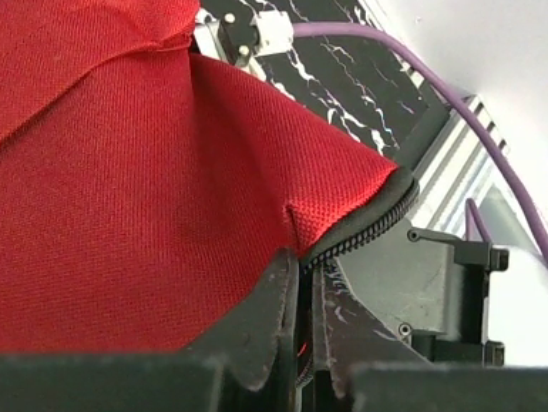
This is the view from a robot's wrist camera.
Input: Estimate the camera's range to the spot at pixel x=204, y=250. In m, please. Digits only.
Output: 0.194
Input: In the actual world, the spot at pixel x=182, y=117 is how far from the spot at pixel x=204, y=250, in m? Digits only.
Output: 0.063
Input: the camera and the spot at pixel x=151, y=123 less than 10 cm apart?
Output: no
